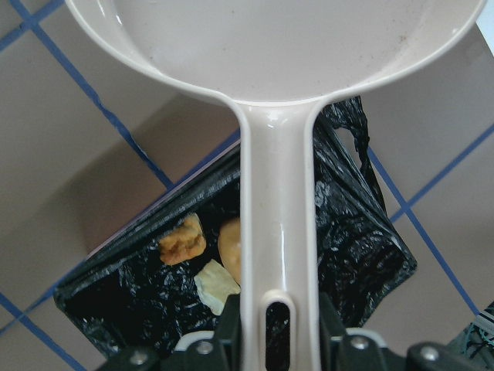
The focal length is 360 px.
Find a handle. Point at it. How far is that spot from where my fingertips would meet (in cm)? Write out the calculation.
Where the fingertips would meet: pixel (275, 315), depth ≈ 16.0 cm
Handle: pixel (276, 181), depth ≈ 15.6 cm
Ahead = object depth - fingertip depth = 15.6 - 16.0 = -0.4 cm
Right of the fingertips ≈ 0.0 cm
Down from the fingertips ≈ -6.0 cm
Total distance = √(ahead² + right² + down²) = √((-0.4)² + 0.0² + (-6.0)²) = 6.0 cm
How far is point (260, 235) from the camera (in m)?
0.152
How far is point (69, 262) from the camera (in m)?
0.433
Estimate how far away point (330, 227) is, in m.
0.392
